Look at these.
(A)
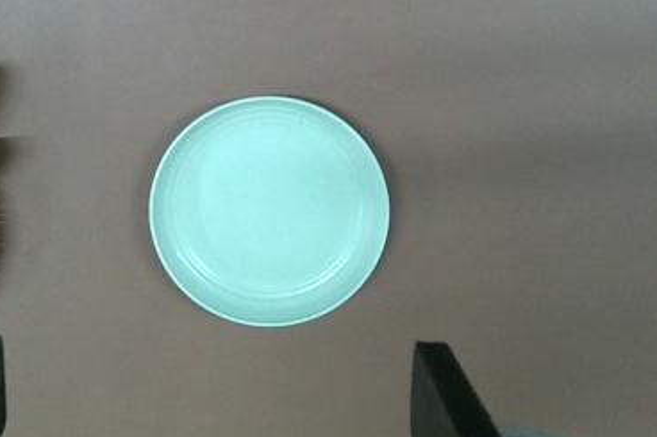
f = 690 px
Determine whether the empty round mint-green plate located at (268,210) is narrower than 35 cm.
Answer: yes
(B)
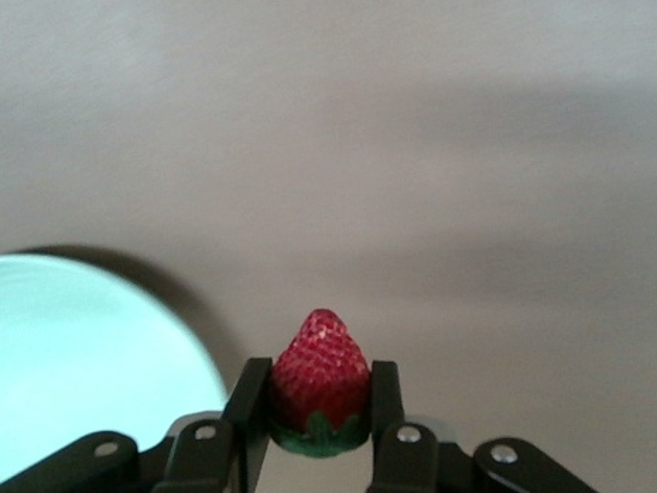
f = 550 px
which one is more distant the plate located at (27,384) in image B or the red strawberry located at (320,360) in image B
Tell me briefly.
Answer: The plate, by depth.
